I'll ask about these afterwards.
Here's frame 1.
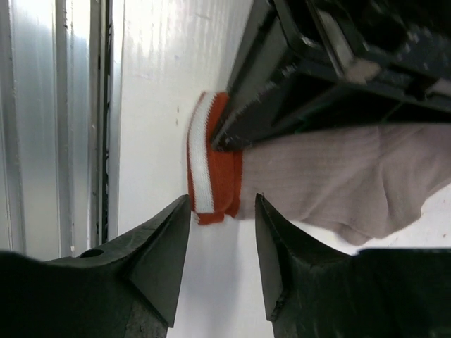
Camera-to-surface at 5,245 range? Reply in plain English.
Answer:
Roughly 6.8 inches.
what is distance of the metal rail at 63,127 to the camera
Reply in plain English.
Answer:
Somewhere near 6.3 inches.
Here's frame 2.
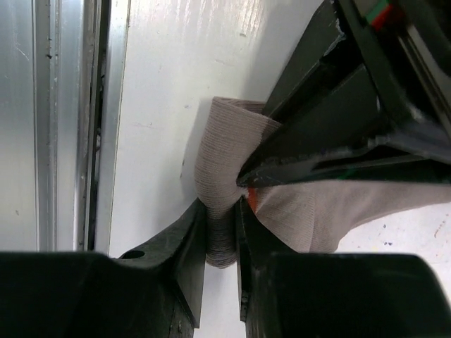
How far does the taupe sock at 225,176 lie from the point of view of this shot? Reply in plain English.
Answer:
That's 4.9 inches.
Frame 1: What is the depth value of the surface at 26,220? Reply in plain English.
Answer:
About 6.7 inches from the camera.
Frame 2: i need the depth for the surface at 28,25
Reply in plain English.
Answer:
About 4.4 inches.
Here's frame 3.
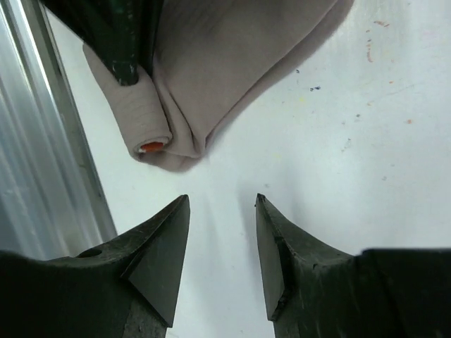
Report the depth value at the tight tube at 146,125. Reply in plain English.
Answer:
Approximately 6.9 inches.
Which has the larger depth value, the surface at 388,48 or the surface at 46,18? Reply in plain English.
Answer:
Looks like the surface at 46,18.
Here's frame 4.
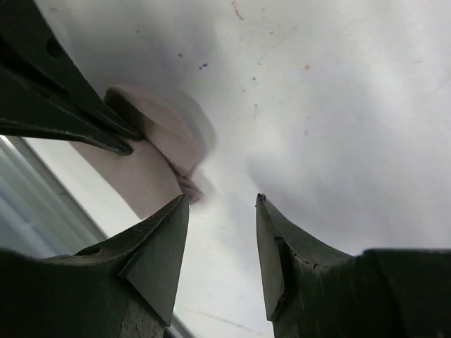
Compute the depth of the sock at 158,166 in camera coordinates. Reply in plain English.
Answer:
Close to 7.5 inches.
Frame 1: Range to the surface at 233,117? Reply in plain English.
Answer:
Approximately 5.0 inches.
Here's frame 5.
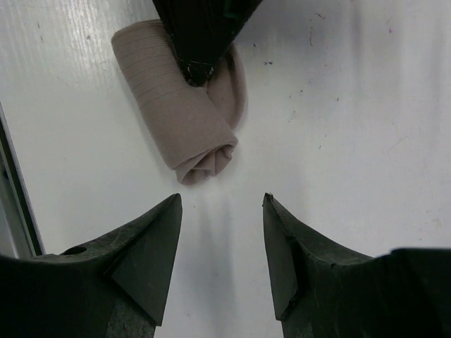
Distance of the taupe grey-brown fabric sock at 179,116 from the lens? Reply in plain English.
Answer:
Maybe 6.5 inches.
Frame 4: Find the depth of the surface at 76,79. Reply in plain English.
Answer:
Roughly 5.2 inches.
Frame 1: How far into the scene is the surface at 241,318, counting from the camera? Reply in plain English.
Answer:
It's about 8.1 inches away.
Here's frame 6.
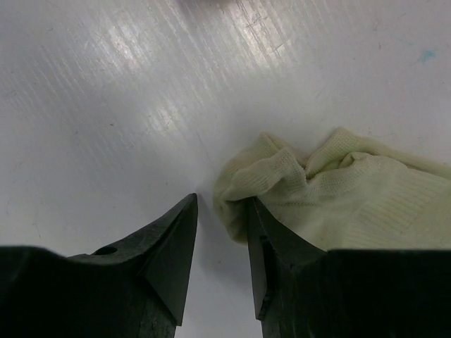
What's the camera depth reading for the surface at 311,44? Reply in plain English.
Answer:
Roughly 5.0 inches from the viewpoint.
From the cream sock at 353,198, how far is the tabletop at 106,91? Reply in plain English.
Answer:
It's about 5.3 inches.
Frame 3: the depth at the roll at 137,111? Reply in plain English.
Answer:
That's 6.9 inches.
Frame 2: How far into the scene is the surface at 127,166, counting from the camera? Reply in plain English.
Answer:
Its depth is about 5.6 inches.
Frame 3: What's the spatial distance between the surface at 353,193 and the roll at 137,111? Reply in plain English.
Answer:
About 6.2 inches, straight-line.
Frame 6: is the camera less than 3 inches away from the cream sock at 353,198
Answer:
No.
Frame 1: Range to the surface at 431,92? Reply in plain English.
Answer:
Depth: 3.7 inches.
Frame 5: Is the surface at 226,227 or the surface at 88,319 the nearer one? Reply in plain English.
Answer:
The surface at 88,319.
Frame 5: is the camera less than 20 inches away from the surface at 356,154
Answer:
Yes.
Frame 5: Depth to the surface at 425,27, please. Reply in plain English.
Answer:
Maybe 8.7 inches.
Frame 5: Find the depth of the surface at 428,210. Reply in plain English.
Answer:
Roughly 10.2 inches from the viewpoint.
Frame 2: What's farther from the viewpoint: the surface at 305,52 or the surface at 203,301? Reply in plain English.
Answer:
The surface at 203,301 is further away.
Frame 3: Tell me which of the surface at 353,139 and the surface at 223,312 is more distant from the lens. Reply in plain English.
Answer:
The surface at 223,312 is the more distant one.
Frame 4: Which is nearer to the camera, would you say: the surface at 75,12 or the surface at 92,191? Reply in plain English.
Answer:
That would be the surface at 75,12.
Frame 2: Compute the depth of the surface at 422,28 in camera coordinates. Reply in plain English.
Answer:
The camera is 2.5 inches from the surface at 422,28.
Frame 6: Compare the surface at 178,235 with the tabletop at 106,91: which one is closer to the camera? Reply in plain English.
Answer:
The closer one is the surface at 178,235.
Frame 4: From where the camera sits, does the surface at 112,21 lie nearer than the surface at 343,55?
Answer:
No.
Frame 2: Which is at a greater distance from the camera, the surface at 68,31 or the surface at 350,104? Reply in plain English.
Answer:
That would be the surface at 68,31.
